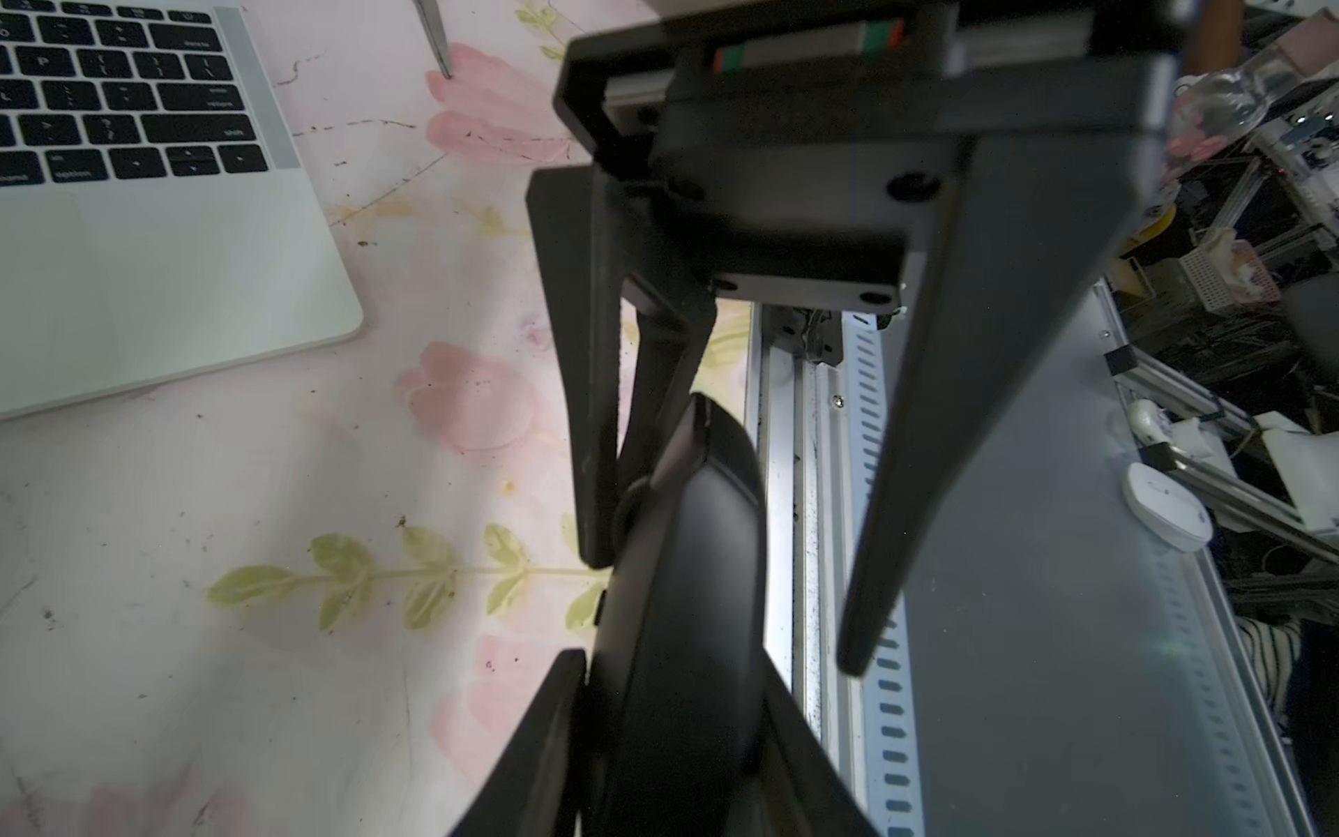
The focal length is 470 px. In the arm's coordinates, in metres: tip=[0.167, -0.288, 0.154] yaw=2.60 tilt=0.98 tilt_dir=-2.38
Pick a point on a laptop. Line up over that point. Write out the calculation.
Laptop: pixel (174, 268)
Going straight down, the gripper lands at: (660, 673)
Error right in the image ≈ -0.181 m
Error up in the image ≈ 0.148 m
Image right, in the arm's axes = (cos(yaw), sin(yaw)) = (cos(2.60), sin(2.60)) = (-0.857, 0.516)
Image up, in the arm's axes = (-sin(yaw), cos(yaw)) = (-0.516, -0.857)
Move = error right × image right + error up × image up = -0.181 × (-0.857, 0.516) + 0.148 × (-0.516, -0.857) = (0.079, -0.220) m
New position = tip + move = (0.167, -0.288) + (0.079, -0.220) = (0.246, -0.508) m
Length of the move = √(0.079² + (-0.220)²) = 0.234 m
Already lined up (within 0.02 m)? 0.234 ≥ 0.02, so no
